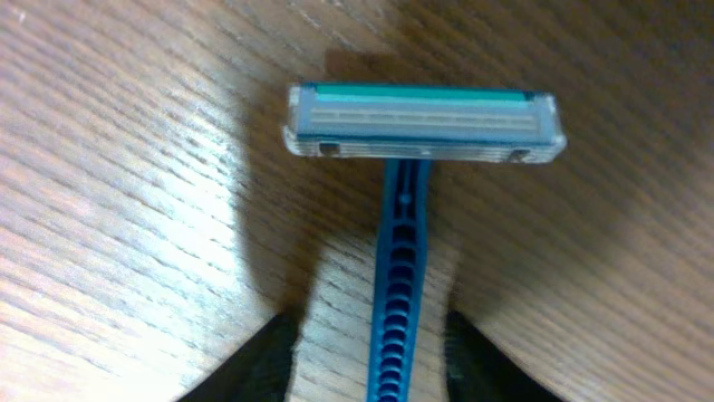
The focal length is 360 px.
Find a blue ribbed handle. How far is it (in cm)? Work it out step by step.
Location: (403, 229)
Edge pixels: (374, 279), (422, 282)
Size in pixels = √((422 − 374)² + (282 − 279)²) = 48 px
Actual size ≈ 1.1 cm
Distance = focal length × actual size / size in pixels = 360 × 1.1 / 48 = 8.3 cm
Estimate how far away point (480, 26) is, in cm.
6.8
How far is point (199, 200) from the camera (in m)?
0.081
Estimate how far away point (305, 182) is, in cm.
7.9
